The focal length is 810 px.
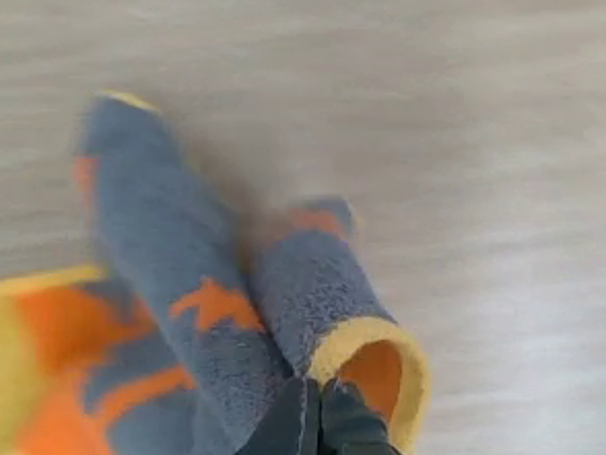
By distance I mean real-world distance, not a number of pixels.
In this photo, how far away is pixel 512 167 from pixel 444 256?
5.6 centimetres

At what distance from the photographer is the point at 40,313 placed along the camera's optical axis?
0.410 metres

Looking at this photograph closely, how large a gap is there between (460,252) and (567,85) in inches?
3.93

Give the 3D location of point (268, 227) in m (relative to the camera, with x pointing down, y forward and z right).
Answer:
(0.001, 0.411, -0.017)

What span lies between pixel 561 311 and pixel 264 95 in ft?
0.610

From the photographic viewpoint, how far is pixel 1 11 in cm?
41.8

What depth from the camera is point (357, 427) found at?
0.117 meters

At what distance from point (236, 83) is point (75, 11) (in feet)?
0.287

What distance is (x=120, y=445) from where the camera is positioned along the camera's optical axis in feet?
1.123

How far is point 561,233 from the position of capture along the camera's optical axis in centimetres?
40.7

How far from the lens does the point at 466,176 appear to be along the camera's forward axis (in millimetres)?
409

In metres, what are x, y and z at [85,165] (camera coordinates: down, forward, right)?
(-0.028, 0.389, -0.102)

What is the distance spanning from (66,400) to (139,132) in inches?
5.21

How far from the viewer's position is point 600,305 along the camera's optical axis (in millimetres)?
405

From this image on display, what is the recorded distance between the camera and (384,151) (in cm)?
41.1

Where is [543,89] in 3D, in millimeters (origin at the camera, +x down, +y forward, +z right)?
(-69, 410, 121)

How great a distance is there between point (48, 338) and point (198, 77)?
15.2 cm

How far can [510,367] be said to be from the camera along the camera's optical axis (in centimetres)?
40.5
